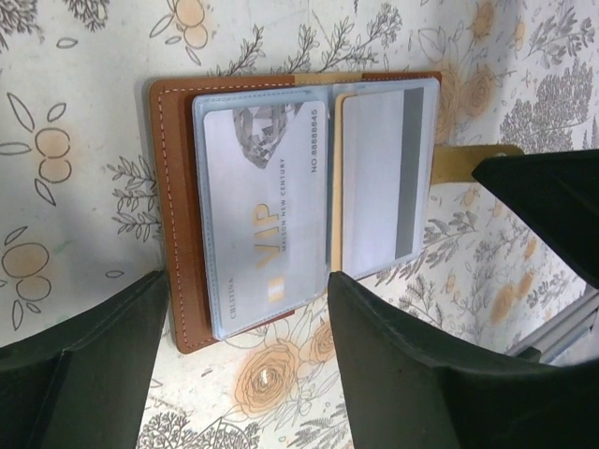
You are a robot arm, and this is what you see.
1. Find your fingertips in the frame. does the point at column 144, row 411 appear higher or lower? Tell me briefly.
The point at column 144, row 411 is lower in the frame.
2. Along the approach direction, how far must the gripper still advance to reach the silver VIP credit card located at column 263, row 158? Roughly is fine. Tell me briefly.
0.04 m forward.
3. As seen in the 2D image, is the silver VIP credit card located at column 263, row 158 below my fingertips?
No.
